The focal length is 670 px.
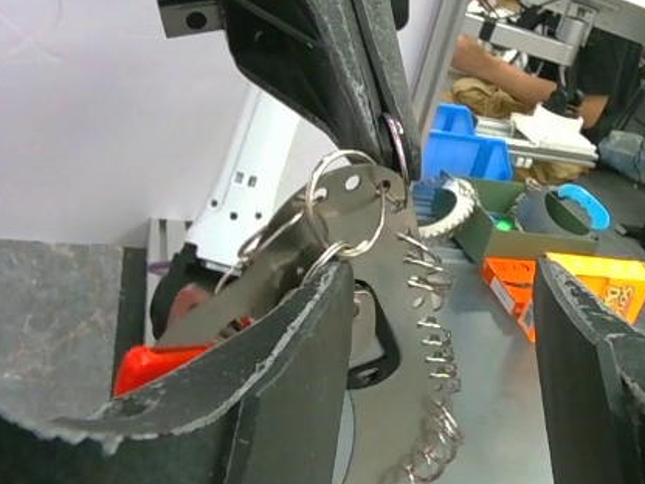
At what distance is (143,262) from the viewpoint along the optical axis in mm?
787

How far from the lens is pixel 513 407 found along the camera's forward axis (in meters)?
0.684

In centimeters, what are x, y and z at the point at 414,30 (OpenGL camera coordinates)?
(11.0, 25.2, -77.5)

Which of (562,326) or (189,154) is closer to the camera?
(562,326)

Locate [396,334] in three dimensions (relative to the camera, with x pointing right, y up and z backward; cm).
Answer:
(1.9, -2.2, -16.6)

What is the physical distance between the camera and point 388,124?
0.160 meters

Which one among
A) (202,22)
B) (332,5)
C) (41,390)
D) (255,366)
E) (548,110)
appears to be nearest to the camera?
(255,366)

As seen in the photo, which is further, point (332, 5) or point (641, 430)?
point (332, 5)

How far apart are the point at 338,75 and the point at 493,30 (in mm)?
807

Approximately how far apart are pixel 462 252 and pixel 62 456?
92.2 cm

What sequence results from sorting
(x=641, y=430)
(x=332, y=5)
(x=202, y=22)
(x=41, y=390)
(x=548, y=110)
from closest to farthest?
(x=641, y=430), (x=332, y=5), (x=202, y=22), (x=41, y=390), (x=548, y=110)

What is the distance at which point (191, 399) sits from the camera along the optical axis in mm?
82

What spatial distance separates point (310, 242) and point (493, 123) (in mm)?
1313

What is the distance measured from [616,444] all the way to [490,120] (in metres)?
1.398

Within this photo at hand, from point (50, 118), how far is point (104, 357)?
0.911 ft

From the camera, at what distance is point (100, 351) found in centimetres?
65.6

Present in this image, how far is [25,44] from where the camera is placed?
722 millimetres

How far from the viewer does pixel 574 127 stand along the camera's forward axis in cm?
141.4

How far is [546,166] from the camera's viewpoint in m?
1.387

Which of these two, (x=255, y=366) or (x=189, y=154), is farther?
(x=189, y=154)

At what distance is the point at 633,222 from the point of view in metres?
3.228

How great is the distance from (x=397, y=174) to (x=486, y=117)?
1.407 metres

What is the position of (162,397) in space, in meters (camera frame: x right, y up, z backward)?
(-0.018, -0.018, -0.083)
